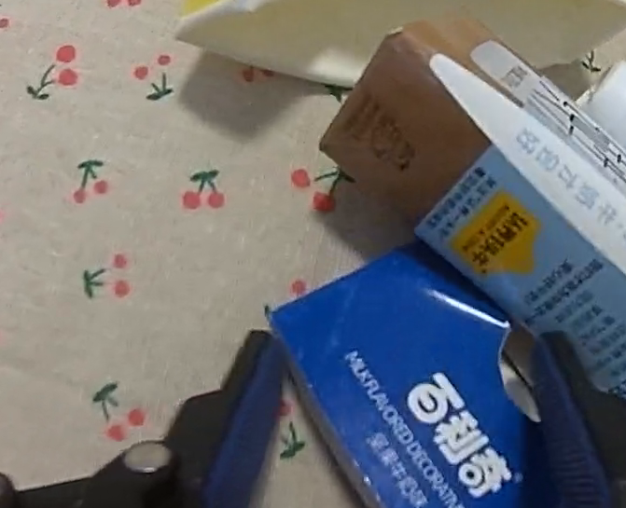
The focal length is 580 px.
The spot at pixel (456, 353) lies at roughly 4.6 in from the camera.
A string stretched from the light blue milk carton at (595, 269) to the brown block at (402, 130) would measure 1.8 in.
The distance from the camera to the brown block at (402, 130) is 4.2 in.
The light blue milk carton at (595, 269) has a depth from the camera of 3.8 in.
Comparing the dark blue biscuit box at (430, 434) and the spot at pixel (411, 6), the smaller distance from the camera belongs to the dark blue biscuit box at (430, 434).
